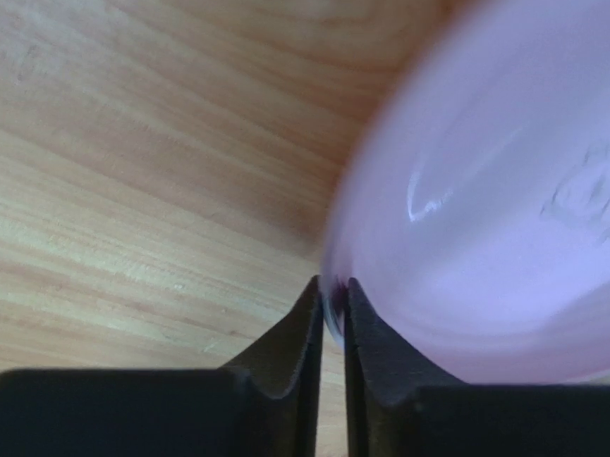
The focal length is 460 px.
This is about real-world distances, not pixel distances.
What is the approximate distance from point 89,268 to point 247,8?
9.5 centimetres

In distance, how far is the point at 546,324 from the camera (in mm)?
196

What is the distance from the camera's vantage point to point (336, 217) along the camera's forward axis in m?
0.137

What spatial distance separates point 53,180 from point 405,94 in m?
0.095

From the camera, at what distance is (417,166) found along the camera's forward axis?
0.130 meters

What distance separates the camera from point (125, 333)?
173 mm

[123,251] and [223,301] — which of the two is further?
[223,301]

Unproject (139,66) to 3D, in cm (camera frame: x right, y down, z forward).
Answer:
(-3.8, -3.7, 10.7)

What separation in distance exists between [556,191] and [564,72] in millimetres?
42

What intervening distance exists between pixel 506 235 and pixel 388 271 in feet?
0.141

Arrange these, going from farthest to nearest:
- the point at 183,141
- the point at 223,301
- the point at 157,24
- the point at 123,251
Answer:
the point at 223,301, the point at 123,251, the point at 183,141, the point at 157,24

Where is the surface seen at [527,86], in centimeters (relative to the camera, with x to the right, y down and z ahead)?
(5.8, -3.7, 11.6)

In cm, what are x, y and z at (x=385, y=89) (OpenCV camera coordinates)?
(2.1, -3.6, 11.8)

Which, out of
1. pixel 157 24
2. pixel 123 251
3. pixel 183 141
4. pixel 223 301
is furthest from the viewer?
pixel 223 301

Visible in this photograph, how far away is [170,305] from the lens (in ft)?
0.544

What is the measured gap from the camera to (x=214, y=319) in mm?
175

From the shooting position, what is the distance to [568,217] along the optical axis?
151mm

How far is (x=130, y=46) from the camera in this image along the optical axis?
0.104m

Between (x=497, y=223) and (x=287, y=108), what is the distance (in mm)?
81

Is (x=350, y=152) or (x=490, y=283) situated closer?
(x=350, y=152)

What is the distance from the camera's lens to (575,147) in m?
0.131

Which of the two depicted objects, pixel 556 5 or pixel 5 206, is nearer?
pixel 556 5

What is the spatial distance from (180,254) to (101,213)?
0.027 meters
